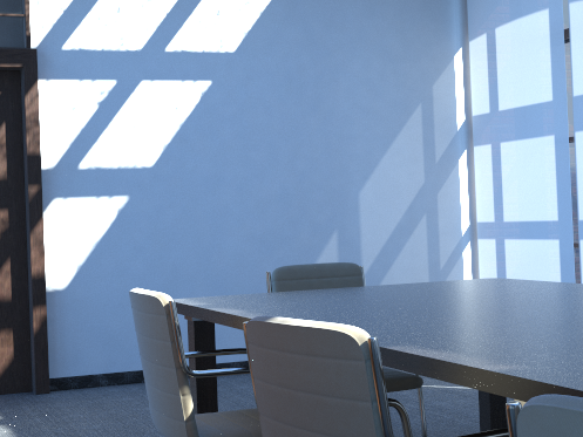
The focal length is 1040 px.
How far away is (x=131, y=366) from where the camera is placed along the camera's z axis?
7558mm

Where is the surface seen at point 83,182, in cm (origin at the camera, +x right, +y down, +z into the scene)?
(-150, -26, 744)

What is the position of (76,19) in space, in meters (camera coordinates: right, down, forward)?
(-1.55, -1.44, 7.43)

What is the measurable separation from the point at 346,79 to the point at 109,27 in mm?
1933

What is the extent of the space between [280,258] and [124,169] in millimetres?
1399

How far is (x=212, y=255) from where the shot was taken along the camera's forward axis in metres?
7.81

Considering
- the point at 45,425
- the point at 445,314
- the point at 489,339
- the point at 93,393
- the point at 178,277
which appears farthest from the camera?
the point at 178,277

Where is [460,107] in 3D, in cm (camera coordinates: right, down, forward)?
(139, -92, 866)

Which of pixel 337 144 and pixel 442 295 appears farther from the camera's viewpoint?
pixel 337 144

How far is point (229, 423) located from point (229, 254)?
397 centimetres

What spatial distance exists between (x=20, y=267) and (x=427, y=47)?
372 centimetres

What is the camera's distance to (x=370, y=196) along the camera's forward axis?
8.33 meters

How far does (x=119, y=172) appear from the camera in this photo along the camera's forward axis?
7.54m

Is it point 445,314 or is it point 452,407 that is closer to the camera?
point 445,314

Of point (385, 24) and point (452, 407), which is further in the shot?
point (385, 24)

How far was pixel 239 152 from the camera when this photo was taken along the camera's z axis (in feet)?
25.9

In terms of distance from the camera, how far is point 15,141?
24.0ft

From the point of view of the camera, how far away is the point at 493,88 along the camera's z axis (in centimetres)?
829

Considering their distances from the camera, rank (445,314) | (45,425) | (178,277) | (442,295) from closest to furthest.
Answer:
(445,314) → (442,295) → (45,425) → (178,277)

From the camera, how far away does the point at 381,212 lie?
8367 mm

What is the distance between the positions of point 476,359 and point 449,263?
20.0 ft

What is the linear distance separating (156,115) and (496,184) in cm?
274

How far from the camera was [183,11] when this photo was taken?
774 cm
